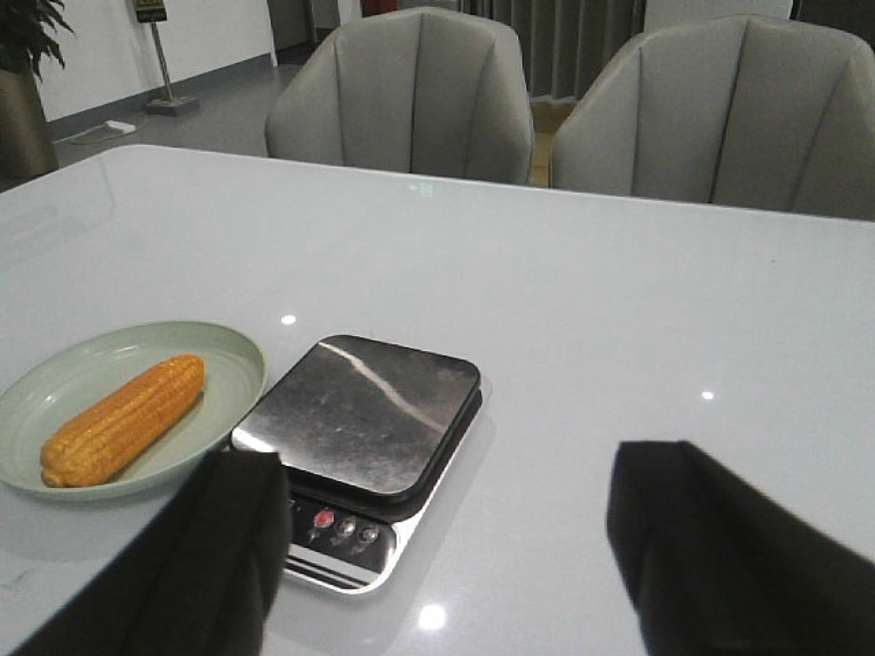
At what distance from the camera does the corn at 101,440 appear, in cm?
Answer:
It's roughly 44.1 centimetres from the lens.
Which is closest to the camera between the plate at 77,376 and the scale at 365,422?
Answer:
The scale.
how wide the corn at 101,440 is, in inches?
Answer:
About 1.7 inches across.
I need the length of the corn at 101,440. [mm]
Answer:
Probably 130 millimetres.
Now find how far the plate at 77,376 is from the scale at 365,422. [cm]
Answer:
Around 26.6 centimetres, point to point.
